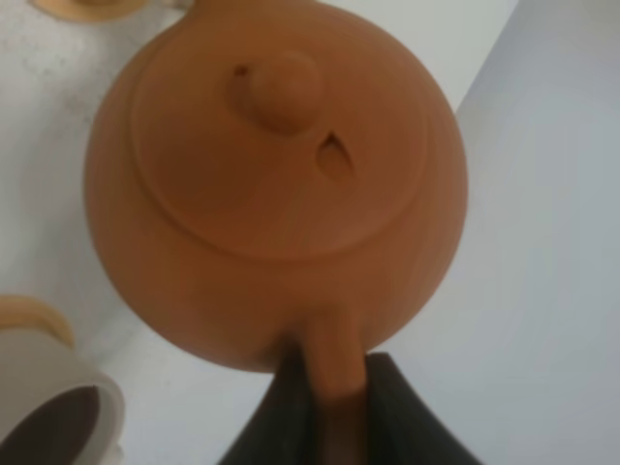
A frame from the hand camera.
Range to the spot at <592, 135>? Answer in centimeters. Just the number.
47.7

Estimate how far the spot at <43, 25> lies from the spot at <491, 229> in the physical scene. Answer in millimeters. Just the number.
389

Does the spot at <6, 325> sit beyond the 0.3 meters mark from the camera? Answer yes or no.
no

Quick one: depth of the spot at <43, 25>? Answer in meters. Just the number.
0.166

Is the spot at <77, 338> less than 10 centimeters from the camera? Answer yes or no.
no

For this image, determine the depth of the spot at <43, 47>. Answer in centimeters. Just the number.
16.8

